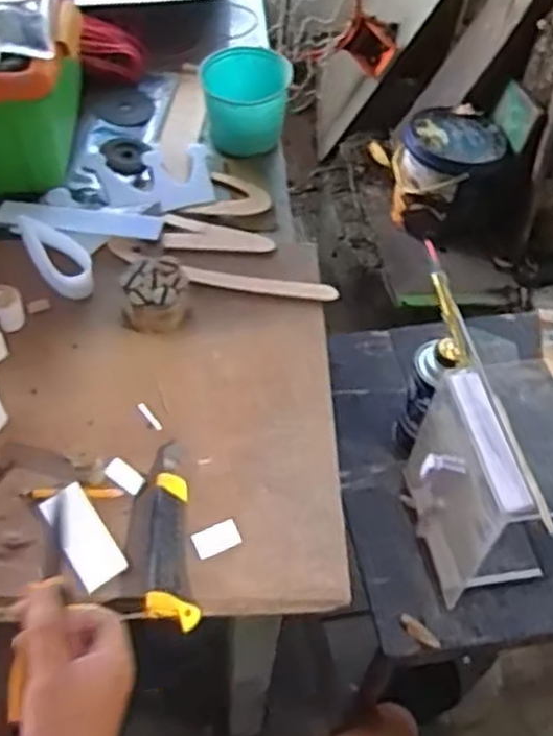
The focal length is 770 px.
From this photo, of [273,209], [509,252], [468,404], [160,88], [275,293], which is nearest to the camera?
[468,404]

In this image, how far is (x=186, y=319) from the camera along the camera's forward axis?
0.843m

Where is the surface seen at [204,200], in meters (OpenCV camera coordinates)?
(-0.093, -0.217, 0.968)

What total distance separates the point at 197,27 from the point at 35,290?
0.565 meters

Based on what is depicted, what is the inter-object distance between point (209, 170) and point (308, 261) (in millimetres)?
221

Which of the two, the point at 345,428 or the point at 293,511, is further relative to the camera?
the point at 345,428

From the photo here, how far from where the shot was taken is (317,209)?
6.670ft

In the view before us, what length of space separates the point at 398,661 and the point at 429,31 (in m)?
1.537

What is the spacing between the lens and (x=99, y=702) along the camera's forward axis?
20.28 inches

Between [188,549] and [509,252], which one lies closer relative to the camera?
[188,549]

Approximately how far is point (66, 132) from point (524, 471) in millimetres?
757

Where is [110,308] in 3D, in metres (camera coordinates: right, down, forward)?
(-0.187, -0.068, 0.851)

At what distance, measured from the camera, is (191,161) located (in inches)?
40.02

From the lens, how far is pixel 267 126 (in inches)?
38.31

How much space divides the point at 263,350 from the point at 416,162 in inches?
39.87

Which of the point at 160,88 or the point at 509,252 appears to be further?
the point at 509,252

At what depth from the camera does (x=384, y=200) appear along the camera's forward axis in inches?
75.22

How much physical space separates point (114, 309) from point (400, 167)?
1096mm

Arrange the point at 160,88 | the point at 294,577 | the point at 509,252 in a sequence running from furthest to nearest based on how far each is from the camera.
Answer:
1. the point at 509,252
2. the point at 160,88
3. the point at 294,577

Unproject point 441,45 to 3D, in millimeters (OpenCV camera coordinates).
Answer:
(436, -846, 1933)

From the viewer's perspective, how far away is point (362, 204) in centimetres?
190.9

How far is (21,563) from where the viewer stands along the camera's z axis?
69.5 cm

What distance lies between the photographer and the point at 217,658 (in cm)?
112.8
